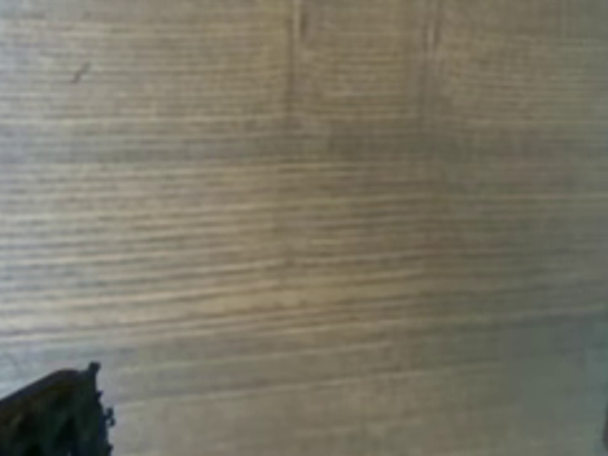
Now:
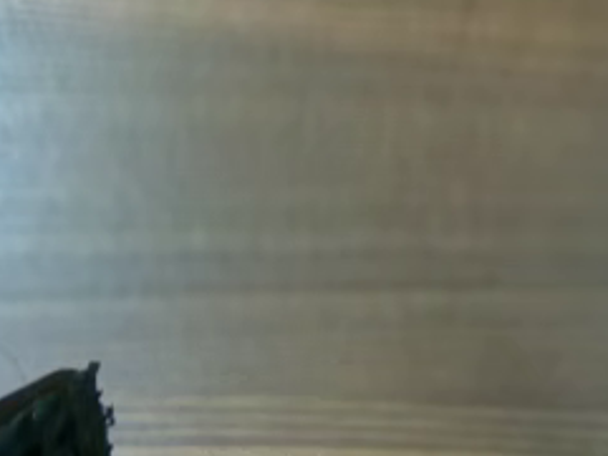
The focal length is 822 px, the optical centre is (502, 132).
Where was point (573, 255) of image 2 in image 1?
out of view
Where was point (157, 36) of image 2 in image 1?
out of view
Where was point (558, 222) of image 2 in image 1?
out of view
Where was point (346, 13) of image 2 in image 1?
[120, 300]
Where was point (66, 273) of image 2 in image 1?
out of view
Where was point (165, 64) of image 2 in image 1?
out of view
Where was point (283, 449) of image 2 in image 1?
out of view
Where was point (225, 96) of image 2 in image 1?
out of view
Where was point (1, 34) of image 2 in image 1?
out of view
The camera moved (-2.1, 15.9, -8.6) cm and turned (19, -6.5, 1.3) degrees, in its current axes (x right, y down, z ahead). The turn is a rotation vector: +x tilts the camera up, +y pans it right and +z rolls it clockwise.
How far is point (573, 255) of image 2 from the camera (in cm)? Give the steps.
In image 1: out of view, so can't triangulate
Depth ≈ 29.5 cm
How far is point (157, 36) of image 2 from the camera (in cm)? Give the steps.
In image 1: out of view, so can't triangulate
Depth ≈ 27.3 cm
